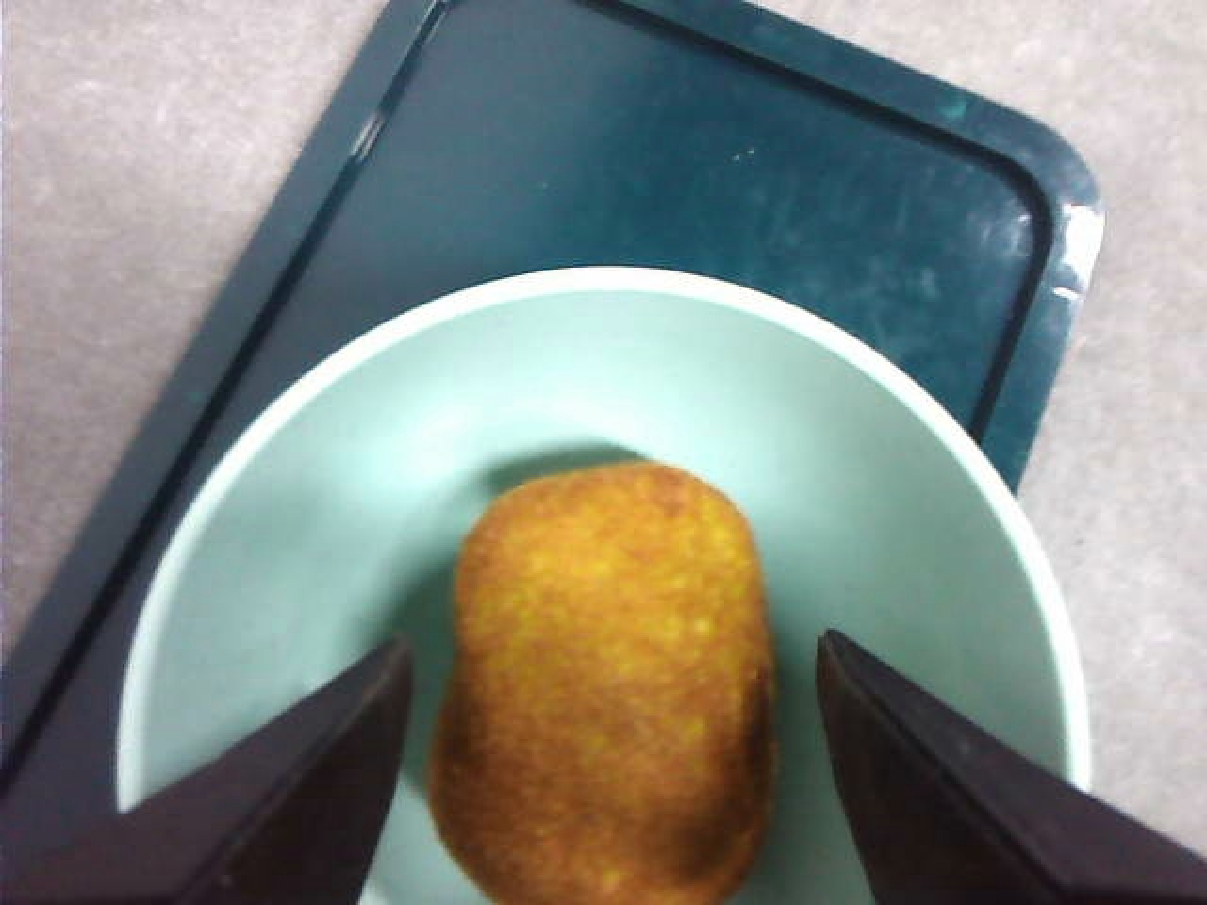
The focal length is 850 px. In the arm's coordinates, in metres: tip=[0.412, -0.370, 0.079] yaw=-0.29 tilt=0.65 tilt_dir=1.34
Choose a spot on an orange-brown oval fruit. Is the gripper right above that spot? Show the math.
Orange-brown oval fruit: at (610, 681)
Spot straight below the gripper: (625, 659)
Offset right in the image ≈ -0.002 m
Offset up in the image ≈ -0.004 m
Image right, in the arm's axes = (cos(yaw), sin(yaw)) = (cos(-0.29), sin(-0.29)) = (0.958, -0.286)
Image up, in the arm's axes = (-sin(yaw), cos(yaw)) = (0.286, 0.958)
Move = offset right × image right + offset up × image up = -0.002 × (0.958, -0.286) + (-0.004) × (0.286, 0.958) = (-0.003, -0.003) m
Target = tip + move = (0.412, -0.370) + (-0.003, -0.003) = (0.409, -0.373) m
Distance to move = √((-0.003)² + (-0.003)²) = 0.004 m
Lined up (within 0.02 m)? 0.004 < 0.02, so yes
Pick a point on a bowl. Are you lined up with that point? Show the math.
Bowl: at (908, 528)
Spot straight below the gripper: (625, 659)
Offset right in the image ≈ 0.042 m
Offset up in the image ≈ 0.019 m
Image right, in the arm's axes = (cos(yaw), sin(yaw)) = (cos(-0.29), sin(-0.29)) = (0.958, -0.286)
Image up, in the arm's axes = (-sin(yaw), cos(yaw)) = (0.286, 0.958)
Move = offset right × image right + offset up × image up = 0.042 × (0.958, -0.286) + 0.019 × (0.286, 0.958) = (0.046, 0.006) m
Target = tip + move = (0.412, -0.370) + (0.046, 0.006) = (0.458, -0.364) m
Distance to move = √(0.046² + 0.006²) = 0.046 m
Lined up (within 0.02 m)? 0.046 ≥ 0.02, so no
